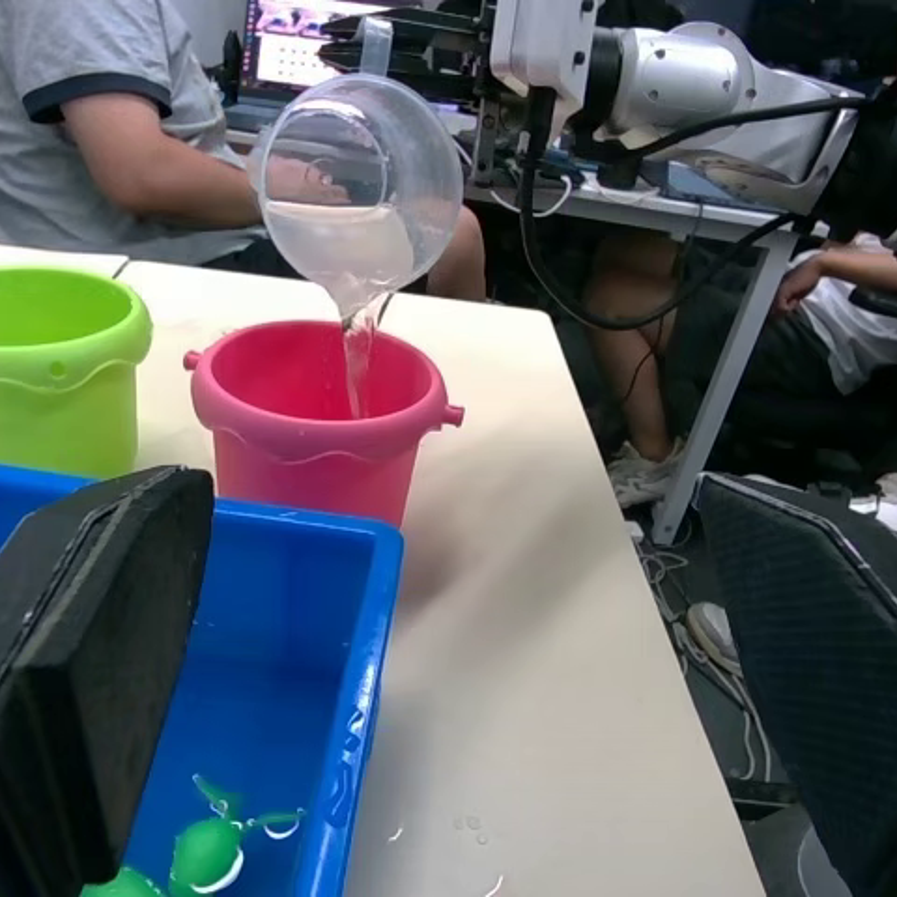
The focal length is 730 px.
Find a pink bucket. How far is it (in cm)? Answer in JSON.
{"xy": [268, 384], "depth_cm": 37.8}
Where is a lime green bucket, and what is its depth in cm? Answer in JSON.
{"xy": [23, 355], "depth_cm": 32.6}
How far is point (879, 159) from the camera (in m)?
0.334
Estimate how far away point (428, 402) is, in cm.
33.0
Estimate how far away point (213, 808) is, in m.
0.235
